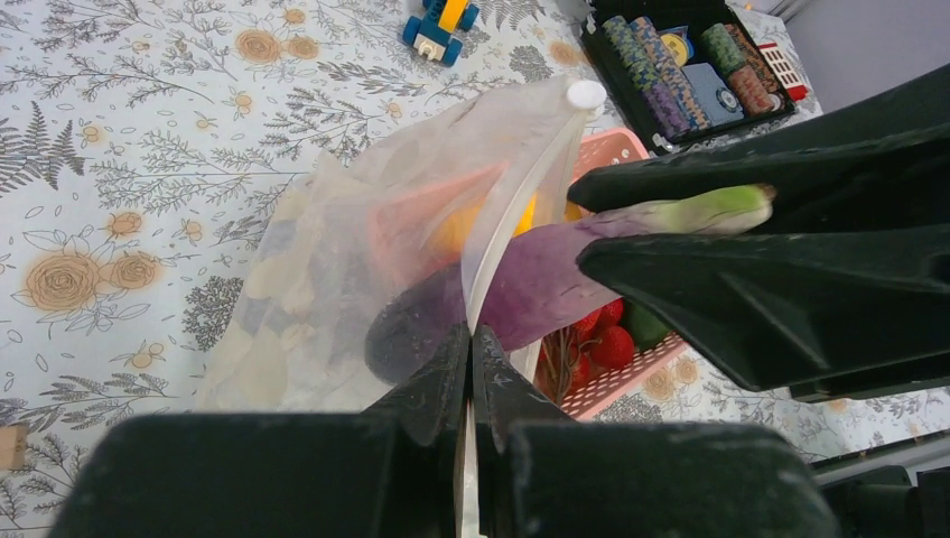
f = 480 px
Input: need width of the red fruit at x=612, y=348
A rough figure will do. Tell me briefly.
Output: I'd put it at 36 mm.
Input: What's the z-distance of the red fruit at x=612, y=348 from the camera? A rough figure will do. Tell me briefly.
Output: About 408 mm from the camera.
